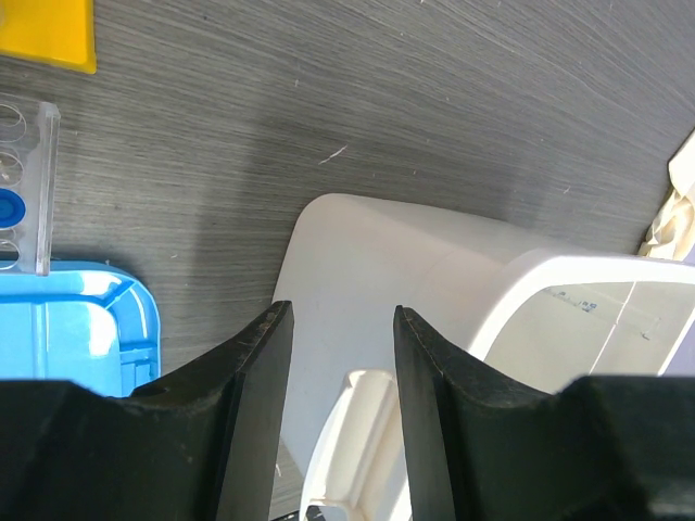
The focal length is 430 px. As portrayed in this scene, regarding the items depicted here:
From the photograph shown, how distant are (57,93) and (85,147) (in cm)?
2.6

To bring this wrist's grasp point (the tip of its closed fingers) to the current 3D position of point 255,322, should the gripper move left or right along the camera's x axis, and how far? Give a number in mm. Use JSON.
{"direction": "left", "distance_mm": 23}

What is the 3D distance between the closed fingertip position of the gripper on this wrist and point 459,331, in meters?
0.050

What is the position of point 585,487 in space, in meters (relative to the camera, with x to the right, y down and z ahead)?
(0.021, 0.020, 0.037)

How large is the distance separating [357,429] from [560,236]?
0.453 metres

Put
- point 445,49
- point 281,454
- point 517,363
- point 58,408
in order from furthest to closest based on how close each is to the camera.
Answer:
point 517,363 > point 281,454 > point 445,49 > point 58,408

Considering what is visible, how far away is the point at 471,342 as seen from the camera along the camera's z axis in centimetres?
15.9

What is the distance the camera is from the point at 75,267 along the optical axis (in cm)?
22.3

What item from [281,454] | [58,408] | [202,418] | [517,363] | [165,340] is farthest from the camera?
[517,363]

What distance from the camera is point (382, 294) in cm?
21.9

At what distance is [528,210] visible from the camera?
18.76 inches

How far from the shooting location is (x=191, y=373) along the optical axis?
0.270 ft

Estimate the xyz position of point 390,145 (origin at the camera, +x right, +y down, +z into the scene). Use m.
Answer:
(0.033, -0.089, 0.327)

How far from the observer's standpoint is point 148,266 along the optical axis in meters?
0.258

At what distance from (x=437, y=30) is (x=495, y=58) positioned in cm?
7.3

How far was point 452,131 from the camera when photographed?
0.359 meters

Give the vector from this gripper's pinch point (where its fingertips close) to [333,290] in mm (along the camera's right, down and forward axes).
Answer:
(-6, 0, 103)

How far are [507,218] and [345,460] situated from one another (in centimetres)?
34.2

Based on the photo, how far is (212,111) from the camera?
0.243 m

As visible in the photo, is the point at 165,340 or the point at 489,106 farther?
the point at 489,106

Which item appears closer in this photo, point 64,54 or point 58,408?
point 58,408

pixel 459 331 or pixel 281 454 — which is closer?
pixel 459 331

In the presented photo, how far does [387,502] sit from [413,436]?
0.102m

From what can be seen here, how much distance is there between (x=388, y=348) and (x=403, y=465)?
51 mm

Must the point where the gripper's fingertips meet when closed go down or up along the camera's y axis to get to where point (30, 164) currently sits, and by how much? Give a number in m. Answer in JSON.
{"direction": "up", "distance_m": 0.059}

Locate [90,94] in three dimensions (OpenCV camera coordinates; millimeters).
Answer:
(-127, -83, 208)

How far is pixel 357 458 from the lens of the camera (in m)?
0.204
